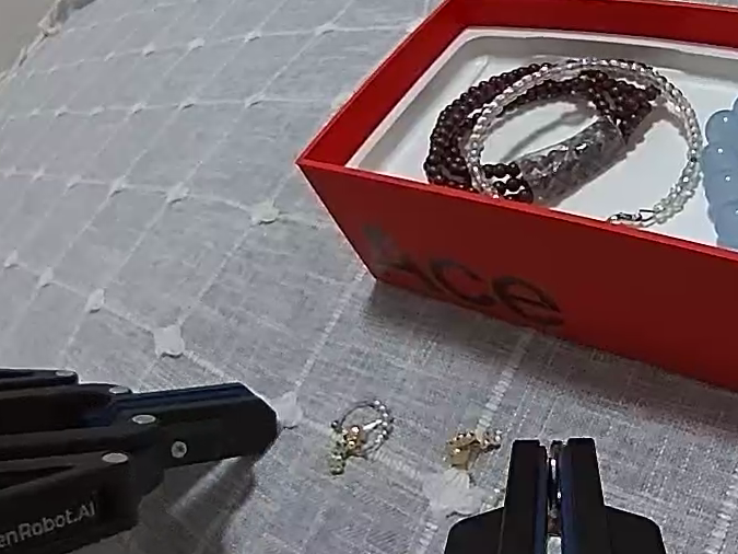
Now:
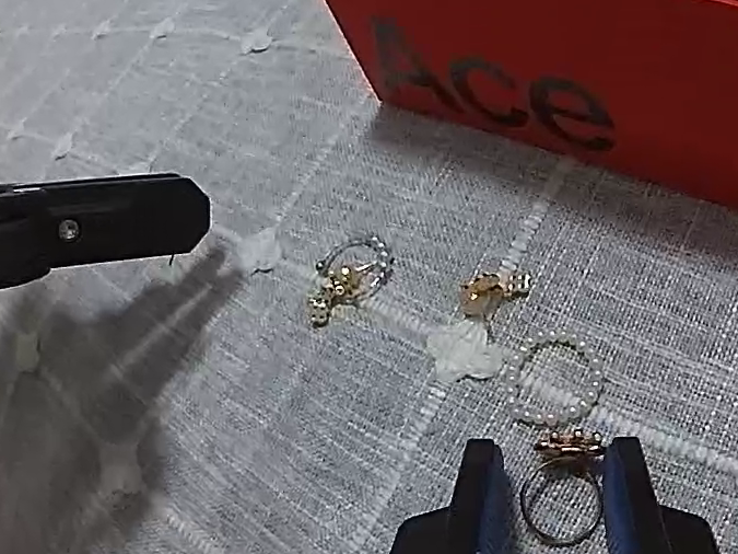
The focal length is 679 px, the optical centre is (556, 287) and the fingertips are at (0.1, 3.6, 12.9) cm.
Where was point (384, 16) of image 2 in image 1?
[371, 223]
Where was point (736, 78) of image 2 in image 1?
[645, 284]
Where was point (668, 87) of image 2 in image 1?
[596, 287]
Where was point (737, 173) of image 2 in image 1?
[660, 345]
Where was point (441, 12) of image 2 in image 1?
[417, 226]
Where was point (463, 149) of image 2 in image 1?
[444, 324]
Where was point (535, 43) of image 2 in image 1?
[494, 254]
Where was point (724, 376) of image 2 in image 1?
[652, 505]
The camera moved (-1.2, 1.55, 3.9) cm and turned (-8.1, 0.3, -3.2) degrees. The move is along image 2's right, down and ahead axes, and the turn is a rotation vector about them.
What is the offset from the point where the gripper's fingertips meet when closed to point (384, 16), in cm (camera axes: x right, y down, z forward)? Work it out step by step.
Match in image 1: (371, 223)
Lens distortion: too large to triangulate
Estimated depth ~ 14.9 cm
Right of the camera ~ -4.1 cm
Down from the camera ~ -6.4 cm
From the fingertips = (right, down, depth) - fingertips = (-4.1, -6.4, 14.9) - (0.1, 3.6, 12.9) = (-4.2, -10.0, 2.0) cm
If I closed now, would that point be between the fingertips? no
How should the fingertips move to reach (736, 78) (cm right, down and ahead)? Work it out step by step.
Match in image 1: (645, 284)
Lens distortion: too large to triangulate
Estimated depth ~ 11.3 cm
Right of the camera ~ 3.2 cm
Down from the camera ~ -3.7 cm
From the fingertips = (right, down, depth) - fingertips = (3.2, -3.7, 11.3) - (0.1, 3.6, 12.9) = (3.1, -7.3, -1.6) cm
If I closed now, would that point be between the fingertips? no
